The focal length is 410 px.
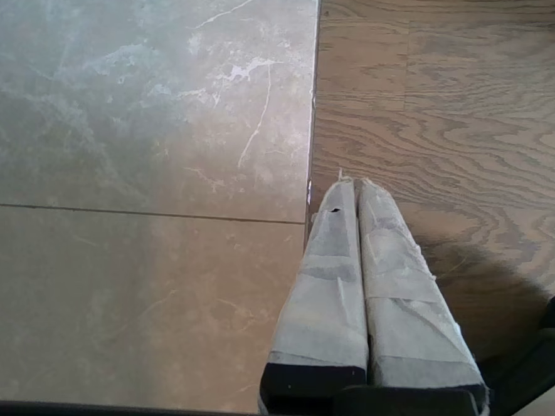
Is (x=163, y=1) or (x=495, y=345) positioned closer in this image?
(x=495, y=345)

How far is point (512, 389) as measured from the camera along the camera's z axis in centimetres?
35.9

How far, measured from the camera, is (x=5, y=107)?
25.61 inches

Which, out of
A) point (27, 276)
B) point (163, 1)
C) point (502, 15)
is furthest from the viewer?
point (27, 276)

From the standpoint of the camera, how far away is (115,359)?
63.6 centimetres

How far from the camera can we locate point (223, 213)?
608 millimetres

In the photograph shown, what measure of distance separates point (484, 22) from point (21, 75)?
68.9cm

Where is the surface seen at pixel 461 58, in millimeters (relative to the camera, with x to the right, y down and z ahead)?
(267, -217, 560)

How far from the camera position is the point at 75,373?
25.63 inches

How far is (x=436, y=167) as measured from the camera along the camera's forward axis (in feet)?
1.871

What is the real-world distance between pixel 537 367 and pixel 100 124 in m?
0.637

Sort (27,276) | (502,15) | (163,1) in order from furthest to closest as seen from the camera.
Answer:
(27,276), (163,1), (502,15)

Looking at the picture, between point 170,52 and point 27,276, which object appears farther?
point 27,276

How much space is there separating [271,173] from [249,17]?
233 millimetres

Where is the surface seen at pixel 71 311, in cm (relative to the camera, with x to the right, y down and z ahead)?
(-31.1, 15.9, 64.6)

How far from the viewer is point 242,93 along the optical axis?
604 mm

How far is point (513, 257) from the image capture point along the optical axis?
559 mm

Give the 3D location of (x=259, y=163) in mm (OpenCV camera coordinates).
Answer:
(-24, -66, 602)

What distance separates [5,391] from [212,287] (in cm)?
36.8

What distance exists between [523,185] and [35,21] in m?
0.763

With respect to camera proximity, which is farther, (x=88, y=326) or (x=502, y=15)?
(x=88, y=326)

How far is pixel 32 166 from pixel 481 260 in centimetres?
68.8

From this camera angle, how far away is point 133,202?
0.624 metres
